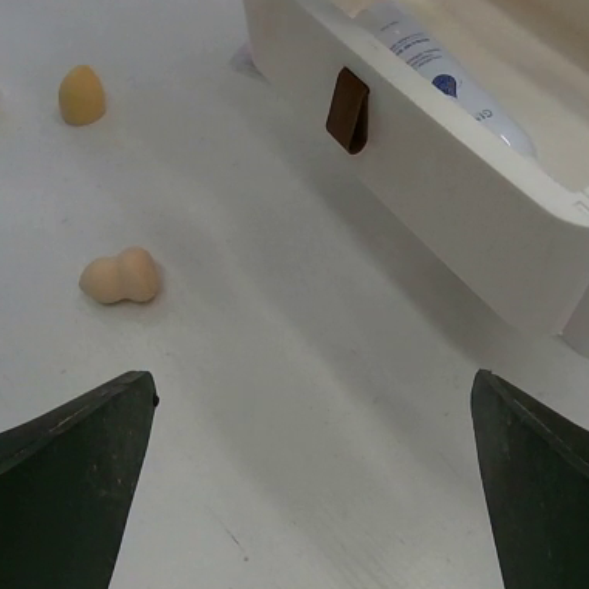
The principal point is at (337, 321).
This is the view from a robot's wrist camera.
**How is the brown handle positioned relative to the gripper's fingertips? Answer with x, y, z in cm, where the camera axes are x right, y down, z forward.**
(1.2, -11.8, 13.4)

**Suppose the fingertips of the gripper sit at the origin. Along the camera axes, x right, y down, z forward, where is the white bottle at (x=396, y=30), in cm?**
(3.6, -16.6, 15.9)

